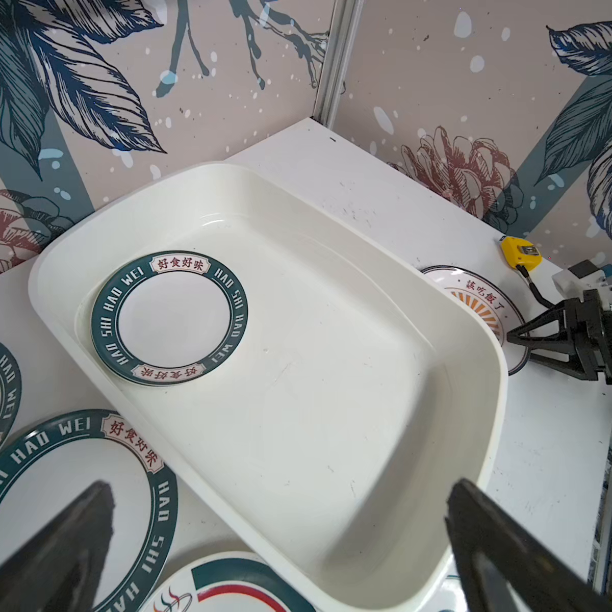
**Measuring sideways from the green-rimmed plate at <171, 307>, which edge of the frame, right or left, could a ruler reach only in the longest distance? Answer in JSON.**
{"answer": "right"}

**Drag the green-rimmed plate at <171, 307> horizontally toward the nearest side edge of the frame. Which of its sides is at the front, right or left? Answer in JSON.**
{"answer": "left"}

